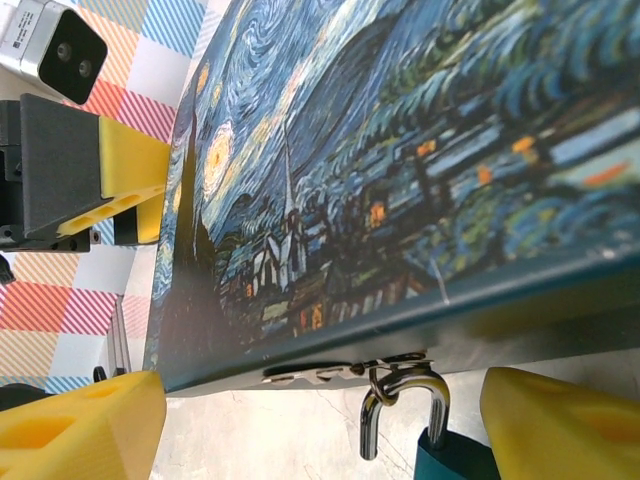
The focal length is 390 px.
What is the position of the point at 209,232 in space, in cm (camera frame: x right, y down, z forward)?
(-2.8, -0.2, 10.5)

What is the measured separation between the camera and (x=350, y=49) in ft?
0.21

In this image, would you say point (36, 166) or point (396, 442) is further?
point (36, 166)

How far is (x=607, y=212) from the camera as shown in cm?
2.8

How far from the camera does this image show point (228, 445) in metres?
0.23

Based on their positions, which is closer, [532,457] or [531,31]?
[531,31]

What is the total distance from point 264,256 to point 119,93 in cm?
68.1

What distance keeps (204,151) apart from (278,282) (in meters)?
0.07

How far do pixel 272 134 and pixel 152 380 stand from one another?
0.201 ft

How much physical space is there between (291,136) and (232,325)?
0.130 ft

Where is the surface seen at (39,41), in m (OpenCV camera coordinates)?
(-0.140, -0.102, 0.198)

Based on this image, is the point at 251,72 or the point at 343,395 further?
the point at 343,395

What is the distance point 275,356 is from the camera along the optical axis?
0.212 ft

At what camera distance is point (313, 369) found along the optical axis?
6.7cm

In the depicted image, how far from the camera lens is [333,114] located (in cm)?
6.5

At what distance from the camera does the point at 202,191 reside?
0.391 ft

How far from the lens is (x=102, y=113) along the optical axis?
628 mm

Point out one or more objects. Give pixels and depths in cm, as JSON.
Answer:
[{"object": "thin toothed silvery key", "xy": [320, 375], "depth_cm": 7.0}, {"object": "padlock", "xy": [440, 440], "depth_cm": 9.2}, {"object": "starry-night box", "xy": [400, 150], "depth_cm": 5.0}]
